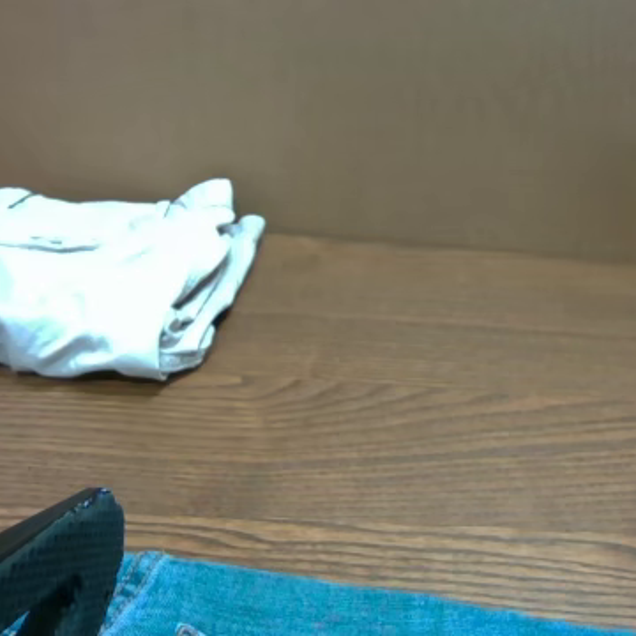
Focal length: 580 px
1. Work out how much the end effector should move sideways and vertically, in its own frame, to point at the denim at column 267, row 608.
It's 2.2 inches left and 5.8 inches down.
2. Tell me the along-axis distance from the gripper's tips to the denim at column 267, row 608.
3.7 inches in the pointing direction.
